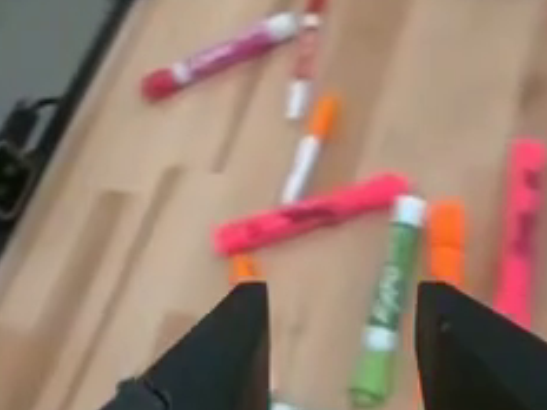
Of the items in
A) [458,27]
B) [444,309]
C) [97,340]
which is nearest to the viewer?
[444,309]

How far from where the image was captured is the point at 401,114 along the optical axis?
0.500 metres

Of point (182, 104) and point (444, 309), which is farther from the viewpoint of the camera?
point (182, 104)

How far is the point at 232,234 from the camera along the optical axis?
1.548 ft

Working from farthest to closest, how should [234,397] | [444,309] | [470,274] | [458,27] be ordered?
[458,27] > [470,274] > [444,309] > [234,397]

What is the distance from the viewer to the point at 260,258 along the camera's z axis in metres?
0.476

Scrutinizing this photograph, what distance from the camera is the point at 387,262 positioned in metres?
0.432

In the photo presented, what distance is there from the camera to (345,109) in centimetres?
51.5

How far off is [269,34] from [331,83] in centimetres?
6.3

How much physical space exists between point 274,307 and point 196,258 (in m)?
0.065

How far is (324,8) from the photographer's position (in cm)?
56.7

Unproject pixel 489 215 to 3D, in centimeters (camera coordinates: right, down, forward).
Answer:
(12.6, 0.6, 44.7)

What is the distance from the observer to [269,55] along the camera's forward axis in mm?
559

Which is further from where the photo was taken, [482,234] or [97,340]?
[97,340]

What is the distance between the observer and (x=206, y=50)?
22.04 inches

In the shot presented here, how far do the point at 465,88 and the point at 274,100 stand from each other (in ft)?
0.428

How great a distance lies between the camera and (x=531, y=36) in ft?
1.645

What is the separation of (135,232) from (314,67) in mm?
170

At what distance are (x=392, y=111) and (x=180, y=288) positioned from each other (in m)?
0.179

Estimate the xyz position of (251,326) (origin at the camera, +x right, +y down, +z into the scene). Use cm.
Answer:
(-0.3, 1.4, 9.0)

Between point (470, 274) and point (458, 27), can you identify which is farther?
point (458, 27)

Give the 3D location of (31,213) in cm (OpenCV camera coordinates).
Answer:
(-17.3, 0.5, 54.9)

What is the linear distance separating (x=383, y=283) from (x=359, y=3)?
9.19 inches
